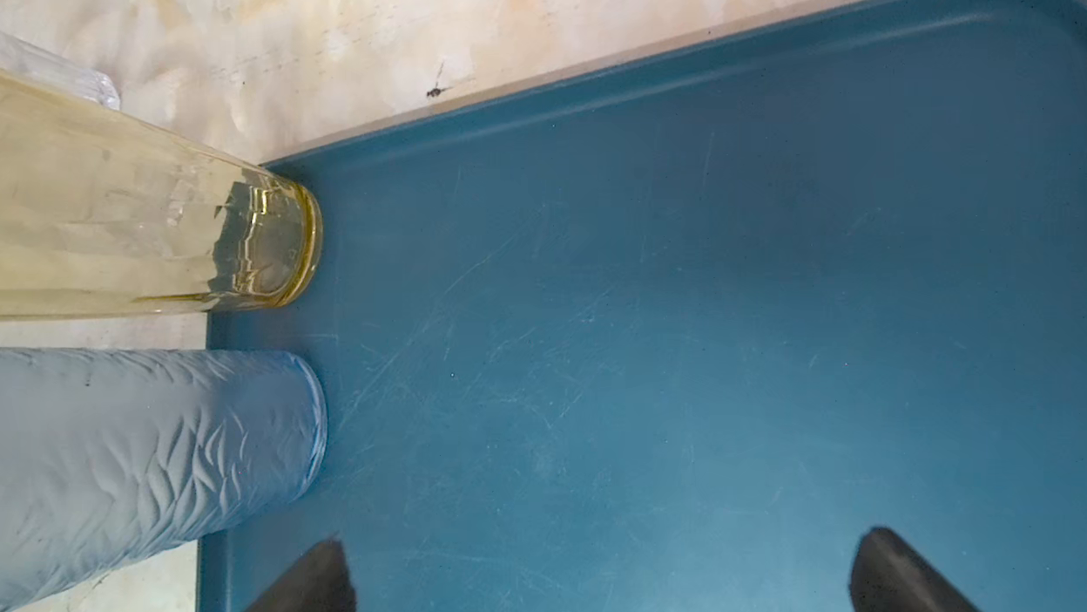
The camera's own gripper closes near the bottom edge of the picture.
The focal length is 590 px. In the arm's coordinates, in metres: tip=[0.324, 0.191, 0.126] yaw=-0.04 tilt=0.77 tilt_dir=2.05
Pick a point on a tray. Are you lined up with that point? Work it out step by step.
Tray: pixel (756, 294)
Going straight down, the gripper lands at: (755, 465)
Offset right in the picture ~ 0.003 m
Offset up in the picture ~ 0.052 m
Picture right, in the arm's axes = (cos(yaw), sin(yaw)) = (cos(-0.04), sin(-0.04)) = (0.999, -0.040)
Picture up, in the arm's axes = (-sin(yaw), cos(yaw)) = (0.040, 0.999)
Move = offset right * picture right + offset up * picture up = 0.003 * (0.999, -0.040) + 0.052 * (0.040, 0.999) = (0.005, 0.052) m
Target = tip + move = (0.324, 0.191) + (0.005, 0.052) = (0.329, 0.243) m
Distance to move = sqrt(0.005**2 + 0.052**2) = 0.052 m
Lined up (within 0.02 m)? 0.052 >= 0.02, so no
